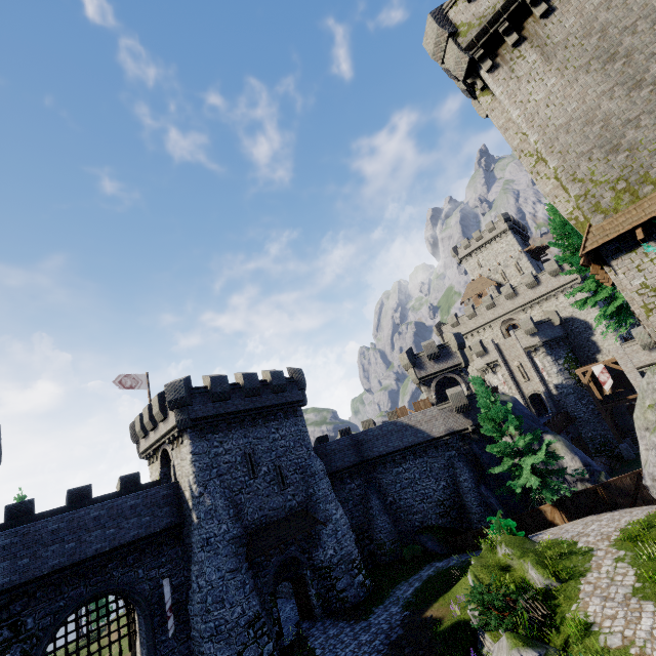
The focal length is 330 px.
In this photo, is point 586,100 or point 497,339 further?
point 497,339

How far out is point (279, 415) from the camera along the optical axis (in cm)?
2678

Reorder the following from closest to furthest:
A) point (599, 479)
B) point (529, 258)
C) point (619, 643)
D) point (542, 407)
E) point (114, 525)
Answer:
point (619, 643) < point (114, 525) < point (599, 479) < point (542, 407) < point (529, 258)

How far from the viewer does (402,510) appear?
29.4 meters

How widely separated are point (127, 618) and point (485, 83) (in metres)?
36.8

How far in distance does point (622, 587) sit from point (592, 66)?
18.9 meters

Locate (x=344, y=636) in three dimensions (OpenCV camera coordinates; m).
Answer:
(0.96, 17.49, 18.62)

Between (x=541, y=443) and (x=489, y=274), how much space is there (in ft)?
133

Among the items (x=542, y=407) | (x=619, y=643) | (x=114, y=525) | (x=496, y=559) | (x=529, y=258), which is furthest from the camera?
(x=529, y=258)

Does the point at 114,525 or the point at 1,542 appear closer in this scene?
the point at 1,542

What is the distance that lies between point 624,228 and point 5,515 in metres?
34.3

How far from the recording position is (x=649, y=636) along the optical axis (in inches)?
349

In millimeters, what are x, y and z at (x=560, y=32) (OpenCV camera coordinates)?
(9384, -11953, 13258)

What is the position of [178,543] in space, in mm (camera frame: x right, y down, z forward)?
(-9691, 14020, 21312)

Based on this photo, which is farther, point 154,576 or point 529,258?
point 529,258

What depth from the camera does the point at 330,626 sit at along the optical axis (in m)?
20.2

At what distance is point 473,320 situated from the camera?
167ft

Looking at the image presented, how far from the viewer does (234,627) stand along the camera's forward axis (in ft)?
58.0

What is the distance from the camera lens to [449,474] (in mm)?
28906

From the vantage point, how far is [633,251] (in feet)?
37.9

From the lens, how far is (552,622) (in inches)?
437

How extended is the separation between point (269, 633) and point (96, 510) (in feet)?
40.5

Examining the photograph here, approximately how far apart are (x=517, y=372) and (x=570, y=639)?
37.2 metres
